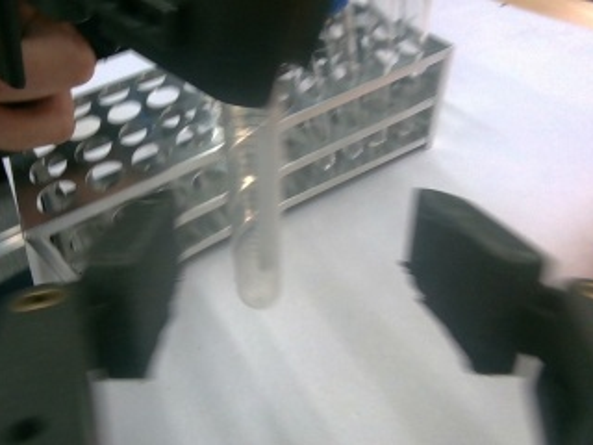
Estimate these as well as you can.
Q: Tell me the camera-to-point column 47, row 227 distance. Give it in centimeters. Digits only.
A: 16.8
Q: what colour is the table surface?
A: the table surface is white.
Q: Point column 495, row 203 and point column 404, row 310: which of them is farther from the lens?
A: point column 495, row 203
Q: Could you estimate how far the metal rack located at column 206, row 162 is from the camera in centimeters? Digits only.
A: 19.3
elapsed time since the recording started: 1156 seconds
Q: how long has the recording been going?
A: it's been going for 1156 seconds.
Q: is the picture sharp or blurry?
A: it's pretty blurry, especially the dark gripper parts up close.
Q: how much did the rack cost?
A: can't tell from the photo
